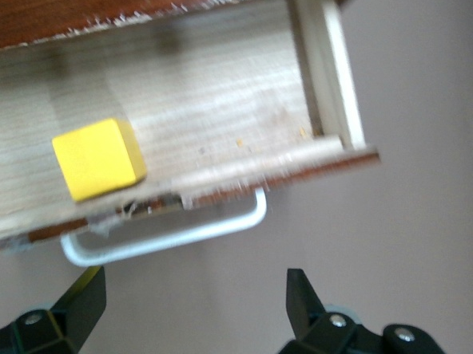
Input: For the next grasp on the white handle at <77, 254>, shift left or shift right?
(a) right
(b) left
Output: (b)
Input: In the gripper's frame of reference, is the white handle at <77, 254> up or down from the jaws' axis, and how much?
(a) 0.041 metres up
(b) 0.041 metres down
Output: (b)
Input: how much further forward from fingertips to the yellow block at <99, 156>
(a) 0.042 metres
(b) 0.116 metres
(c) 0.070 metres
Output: (c)
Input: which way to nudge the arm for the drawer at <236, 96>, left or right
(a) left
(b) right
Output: (b)
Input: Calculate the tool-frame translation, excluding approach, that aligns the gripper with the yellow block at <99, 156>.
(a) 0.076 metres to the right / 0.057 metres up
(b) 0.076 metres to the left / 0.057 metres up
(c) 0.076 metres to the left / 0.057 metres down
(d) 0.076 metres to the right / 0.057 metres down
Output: (b)
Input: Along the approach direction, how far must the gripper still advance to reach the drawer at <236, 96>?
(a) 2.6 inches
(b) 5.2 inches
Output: (b)
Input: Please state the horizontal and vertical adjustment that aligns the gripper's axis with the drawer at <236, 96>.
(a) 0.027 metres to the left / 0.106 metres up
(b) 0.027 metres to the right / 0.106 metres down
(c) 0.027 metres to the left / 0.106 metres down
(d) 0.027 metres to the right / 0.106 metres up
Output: (d)
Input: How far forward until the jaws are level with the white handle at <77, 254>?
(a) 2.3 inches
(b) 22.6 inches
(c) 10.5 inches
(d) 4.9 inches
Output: (d)
